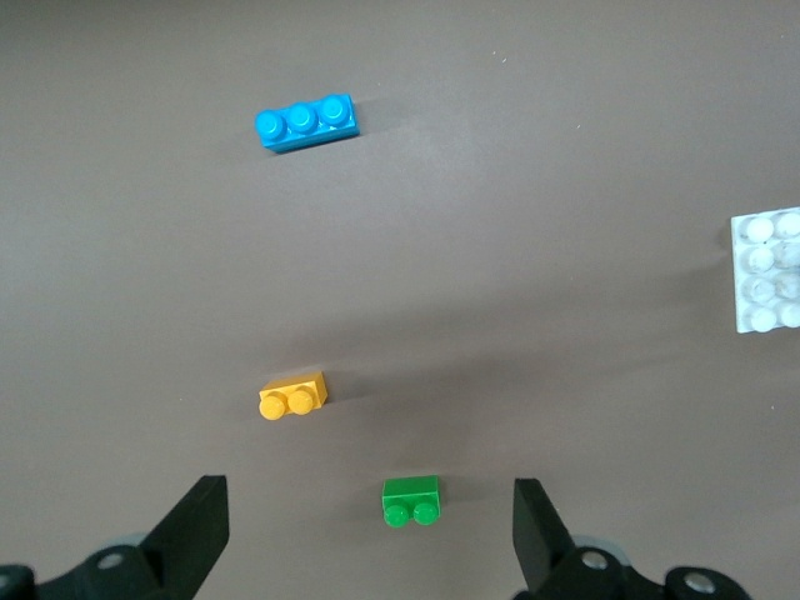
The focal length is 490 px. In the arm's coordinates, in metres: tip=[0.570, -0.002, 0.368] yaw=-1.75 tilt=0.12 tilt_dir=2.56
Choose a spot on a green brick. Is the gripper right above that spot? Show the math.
Green brick: pixel (413, 496)
Going straight down, the gripper lands at: (409, 295)
Gap right in the picture ≈ 0.001 m
Gap up in the picture ≈ -0.218 m
Picture right, in the arm's axes = (cos(yaw), sin(yaw)) = (cos(-1.75), sin(-1.75)) = (-0.178, -0.984)
Picture up, in the arm's axes = (-sin(yaw), cos(yaw)) = (0.984, -0.178)
Move = gap right · picture right + gap up · picture up = 0.001 · (-0.178, -0.984) + (-0.218) · (0.984, -0.178) = (-0.215, 0.038) m
Goal = tip + move = (0.570, -0.002) + (-0.215, 0.038) = (0.355, 0.036) m
Length of the move = √((-0.215)² + 0.038²) = 0.218 m
Lined up (within 0.02 m)? 0.218 ≥ 0.02, so no
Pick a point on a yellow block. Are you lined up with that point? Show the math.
Yellow block: pixel (301, 394)
Going straight down, the gripper lands at: (409, 295)
Gap right in the picture ≈ -0.112 m
Gap up in the picture ≈ -0.091 m
Picture right, in the arm's axes = (cos(yaw), sin(yaw)) = (cos(-1.75), sin(-1.75)) = (-0.178, -0.984)
Picture up, in the arm's axes = (-sin(yaw), cos(yaw)) = (0.984, -0.178)
Move = gap right · picture right + gap up · picture up = -0.112 · (-0.178, -0.984) + (-0.091) · (0.984, -0.178) = (-0.070, 0.126) m
Goal = tip + move = (0.570, -0.002) + (-0.070, 0.126) = (0.500, 0.124) m
Length of the move = √((-0.070)² + 0.126²) = 0.144 m
Lined up (within 0.02 m)? 0.144 ≥ 0.02, so no
